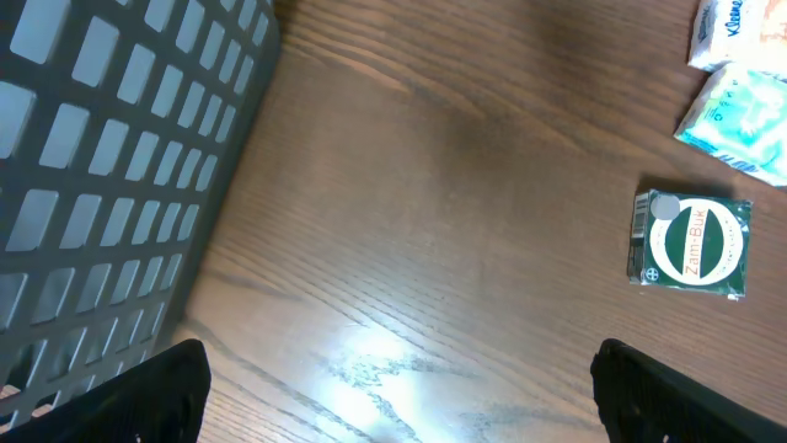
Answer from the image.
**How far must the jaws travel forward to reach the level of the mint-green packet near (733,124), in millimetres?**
The forward distance from the fingertips along the gripper's pointing direction to the mint-green packet near (733,124) is 184 millimetres.

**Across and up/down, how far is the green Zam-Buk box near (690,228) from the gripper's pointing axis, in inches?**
In the gripper's own frame, pointing the fingers straight at the green Zam-Buk box near (690,228) calls for a shift of 7.5 inches right and 1.7 inches down.

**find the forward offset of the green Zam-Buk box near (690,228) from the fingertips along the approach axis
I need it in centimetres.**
Ignoring sideways offset, the green Zam-Buk box near (690,228) is ahead of the fingertips along the gripper's pointing direction by 15.8 centimetres.

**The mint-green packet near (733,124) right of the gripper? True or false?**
True

